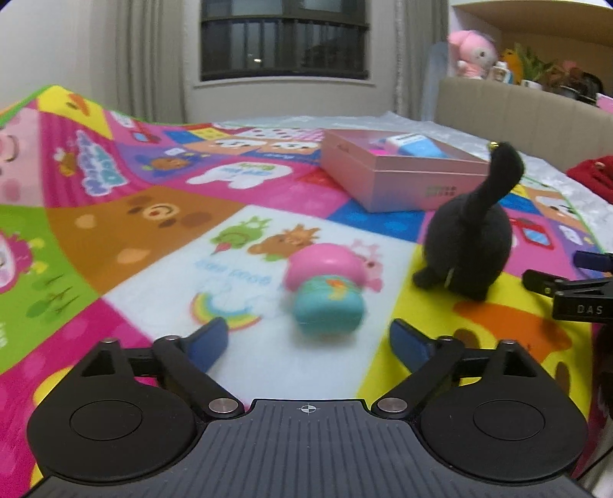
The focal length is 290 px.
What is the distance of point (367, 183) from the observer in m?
0.309

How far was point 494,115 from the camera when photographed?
1.102 metres

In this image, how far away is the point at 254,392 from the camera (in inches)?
4.96

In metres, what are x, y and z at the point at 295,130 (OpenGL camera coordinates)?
(-0.032, 0.372, -0.819)

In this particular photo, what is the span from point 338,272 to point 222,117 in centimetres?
214.8

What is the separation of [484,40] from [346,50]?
121.7 centimetres

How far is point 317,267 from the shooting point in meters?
0.160

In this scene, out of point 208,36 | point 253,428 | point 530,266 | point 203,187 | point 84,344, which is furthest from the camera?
point 208,36

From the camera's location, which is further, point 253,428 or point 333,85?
point 333,85

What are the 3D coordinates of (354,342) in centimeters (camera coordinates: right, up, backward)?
(2.7, -5.1, -15.5)

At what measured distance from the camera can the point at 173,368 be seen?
0.074m

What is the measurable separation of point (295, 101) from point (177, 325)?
224.0 centimetres

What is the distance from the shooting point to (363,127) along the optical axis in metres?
0.999

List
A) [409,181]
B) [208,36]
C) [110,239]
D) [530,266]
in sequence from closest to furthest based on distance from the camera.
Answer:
1. [530,266]
2. [110,239]
3. [409,181]
4. [208,36]

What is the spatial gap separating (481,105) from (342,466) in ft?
5.475

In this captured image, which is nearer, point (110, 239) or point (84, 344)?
point (84, 344)

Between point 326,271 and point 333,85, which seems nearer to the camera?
point 326,271

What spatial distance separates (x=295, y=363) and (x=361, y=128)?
1000 millimetres

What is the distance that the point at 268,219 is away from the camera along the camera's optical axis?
29.8cm

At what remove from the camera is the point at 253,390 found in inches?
5.00

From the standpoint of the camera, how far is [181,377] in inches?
2.75

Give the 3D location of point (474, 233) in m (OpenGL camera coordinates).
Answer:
(0.105, 0.012, -0.157)

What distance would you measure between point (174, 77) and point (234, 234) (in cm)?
197.7
